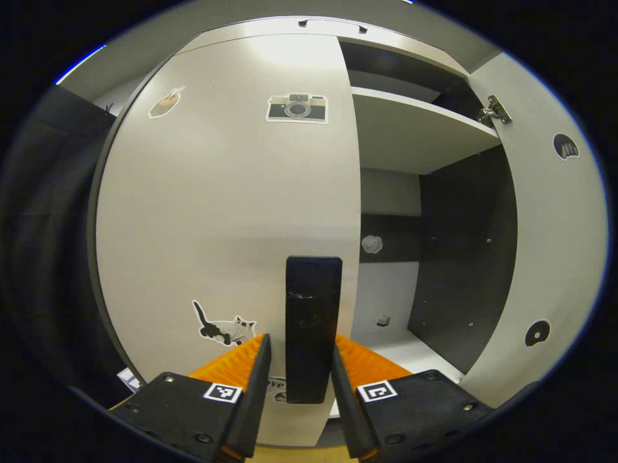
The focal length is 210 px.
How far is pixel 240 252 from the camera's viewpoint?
5.23 inches

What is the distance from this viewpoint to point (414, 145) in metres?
0.252

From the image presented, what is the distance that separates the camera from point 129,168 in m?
0.127

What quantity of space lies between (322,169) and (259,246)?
0.241 ft

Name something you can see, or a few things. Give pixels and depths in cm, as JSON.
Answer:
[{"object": "shelf", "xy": [416, 132], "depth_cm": 20.9}]

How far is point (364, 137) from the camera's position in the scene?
246 mm

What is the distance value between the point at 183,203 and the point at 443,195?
0.418 meters

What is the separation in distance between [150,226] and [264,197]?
0.322 ft

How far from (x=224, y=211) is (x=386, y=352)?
420mm

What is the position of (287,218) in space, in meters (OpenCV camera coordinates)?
(-0.014, -0.010, 0.134)

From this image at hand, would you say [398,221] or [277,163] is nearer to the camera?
[277,163]

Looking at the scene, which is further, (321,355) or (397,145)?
(397,145)

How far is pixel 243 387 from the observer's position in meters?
0.066

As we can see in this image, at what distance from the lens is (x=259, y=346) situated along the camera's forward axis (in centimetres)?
11.7

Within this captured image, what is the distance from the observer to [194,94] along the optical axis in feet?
0.434

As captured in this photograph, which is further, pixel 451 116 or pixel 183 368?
pixel 451 116

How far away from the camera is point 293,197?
0.135 metres

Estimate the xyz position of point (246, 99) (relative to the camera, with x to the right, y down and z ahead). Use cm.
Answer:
(-5.1, -12.7, 13.5)
